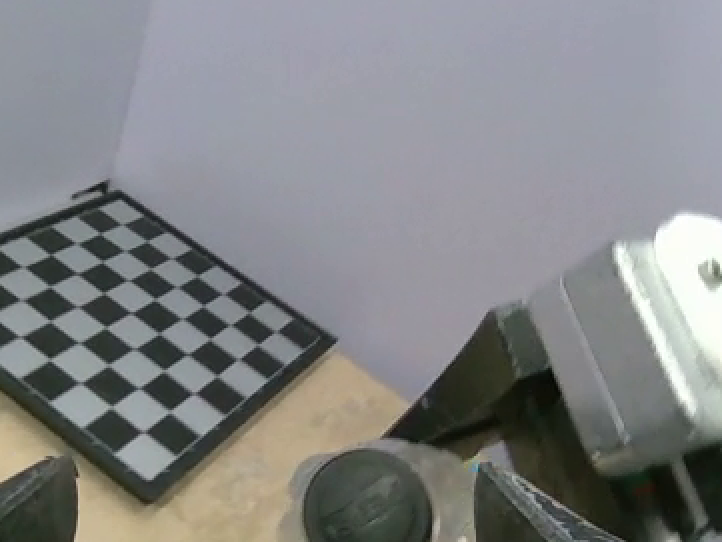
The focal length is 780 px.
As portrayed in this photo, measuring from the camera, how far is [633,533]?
18.6 centimetres

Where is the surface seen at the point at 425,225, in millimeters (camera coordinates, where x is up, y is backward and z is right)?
(44, -794, 63)

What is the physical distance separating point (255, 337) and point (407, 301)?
0.537 feet

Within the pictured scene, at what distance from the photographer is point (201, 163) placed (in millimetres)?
898

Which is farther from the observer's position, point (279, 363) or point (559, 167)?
point (279, 363)

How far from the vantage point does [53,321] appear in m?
0.69

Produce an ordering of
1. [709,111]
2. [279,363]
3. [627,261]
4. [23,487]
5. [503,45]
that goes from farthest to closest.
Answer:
[279,363], [503,45], [709,111], [627,261], [23,487]

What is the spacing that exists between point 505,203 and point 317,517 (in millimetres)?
612

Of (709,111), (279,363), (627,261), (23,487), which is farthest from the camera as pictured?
(279,363)

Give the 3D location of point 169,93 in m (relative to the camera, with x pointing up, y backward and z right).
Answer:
(0.199, -0.892, -0.218)

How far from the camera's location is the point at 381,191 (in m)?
0.81

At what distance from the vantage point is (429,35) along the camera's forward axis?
0.74 meters

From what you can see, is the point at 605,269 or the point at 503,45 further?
the point at 503,45

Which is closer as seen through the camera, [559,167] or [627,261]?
[627,261]

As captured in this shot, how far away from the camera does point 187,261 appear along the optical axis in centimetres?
84.8

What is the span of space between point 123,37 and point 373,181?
31.8cm

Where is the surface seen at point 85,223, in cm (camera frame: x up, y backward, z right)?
(5.1, -83.2, -29.7)

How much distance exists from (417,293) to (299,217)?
15.5cm

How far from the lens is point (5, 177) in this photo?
80.7 centimetres

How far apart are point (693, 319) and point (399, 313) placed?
692mm

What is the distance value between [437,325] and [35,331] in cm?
39.5

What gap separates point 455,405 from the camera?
9.15 inches

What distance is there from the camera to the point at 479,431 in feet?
0.81
